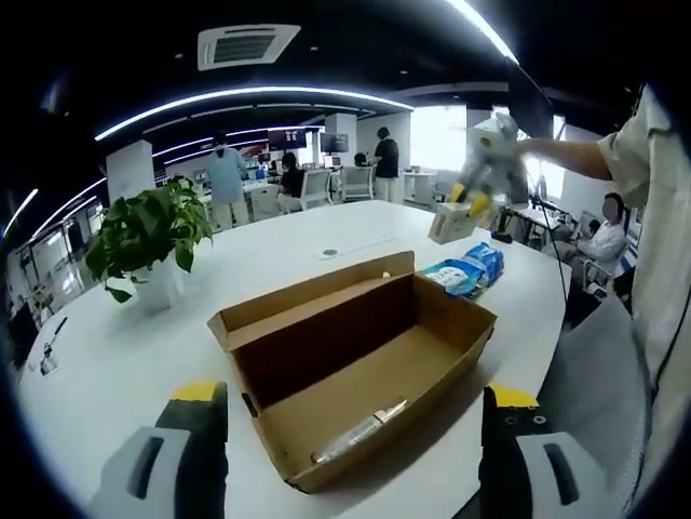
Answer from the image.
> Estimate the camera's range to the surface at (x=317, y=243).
around 27.7in
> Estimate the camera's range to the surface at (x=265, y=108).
around 146.5in
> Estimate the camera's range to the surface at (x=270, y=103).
around 138.6in
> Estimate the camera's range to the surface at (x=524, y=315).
around 15.0in
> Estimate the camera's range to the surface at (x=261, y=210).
around 109.4in
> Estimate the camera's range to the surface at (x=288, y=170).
around 99.5in
